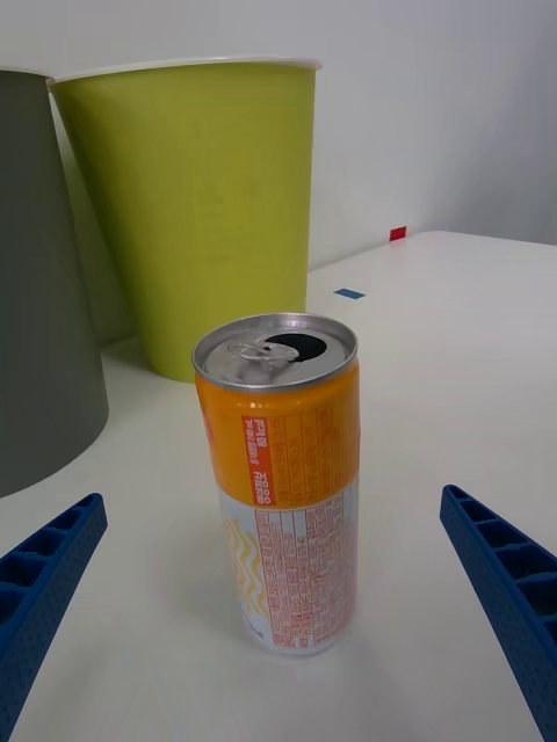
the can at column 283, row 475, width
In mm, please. Approx. 46 millimeters.
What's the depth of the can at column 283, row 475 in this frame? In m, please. Approx. 0.137 meters.
